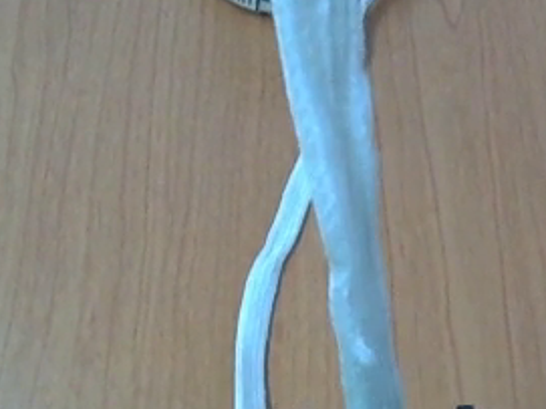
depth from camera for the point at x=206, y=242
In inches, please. The point at x=206, y=242 lies at roughly 10 inches from the camera.
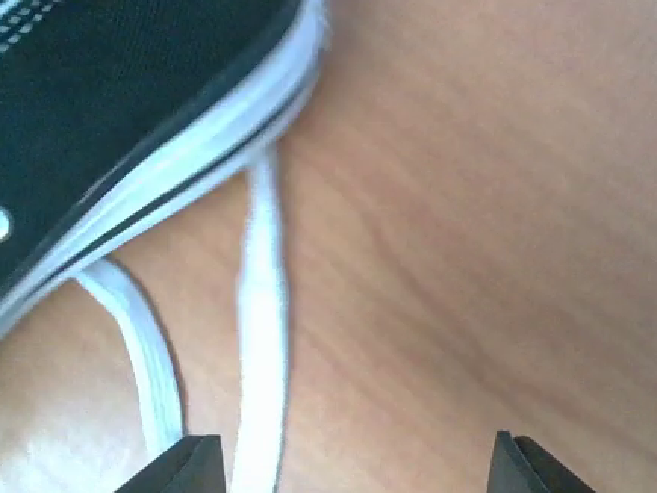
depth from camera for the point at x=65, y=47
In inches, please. The point at x=65, y=47 lies at roughly 5 inches from the camera.
